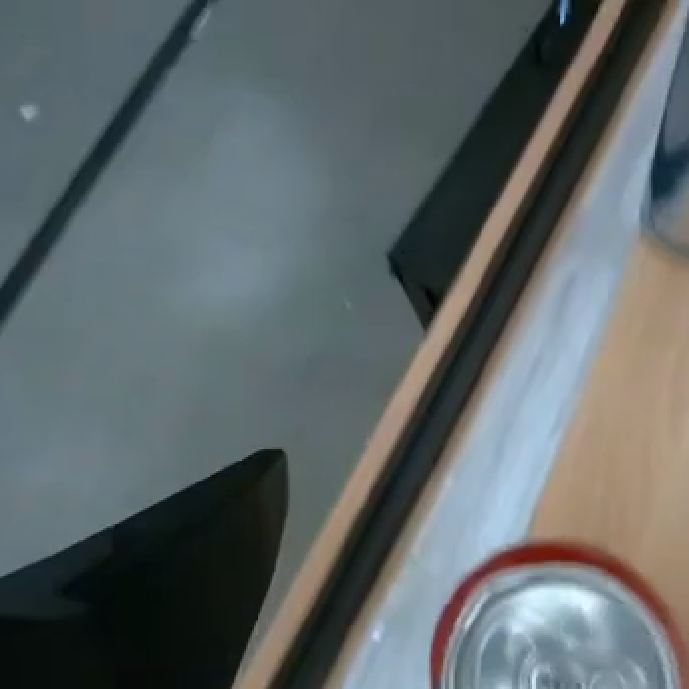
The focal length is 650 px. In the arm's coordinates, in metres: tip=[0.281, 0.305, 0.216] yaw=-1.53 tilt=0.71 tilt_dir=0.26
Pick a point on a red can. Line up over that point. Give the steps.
Red can: at (558, 640)
Going straight down, the gripper lands at: (540, 545)
Gap right in the image ≈ 0.008 m
Gap up in the image ≈ -0.028 m
Image right, in the arm's axes = (cos(yaw), sin(yaw)) = (cos(-1.53), sin(-1.53)) = (0.041, -0.999)
Image up, in the arm's axes = (-sin(yaw), cos(yaw)) = (0.999, 0.041)
Move = gap right × image right + gap up × image up = 0.008 × (0.041, -0.999) + (-0.028) × (0.999, 0.041) = (-0.028, -0.009) m
New position = tip + move = (0.281, 0.305) + (-0.028, -0.009) = (0.253, 0.296) m
Distance to move = √((-0.028)² + (-0.009)²) = 0.029 m
Lined up before moving (within 0.02 m)? 0.029 ≥ 0.02, so no
